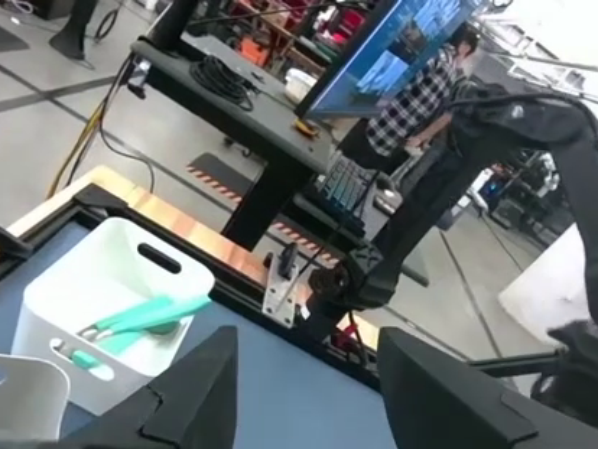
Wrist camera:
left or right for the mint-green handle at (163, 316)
Left.

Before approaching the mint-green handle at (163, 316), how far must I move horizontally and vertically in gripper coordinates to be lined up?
4.8 inches left; 6.5 inches down.

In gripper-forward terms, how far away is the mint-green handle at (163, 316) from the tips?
13.7 inches.

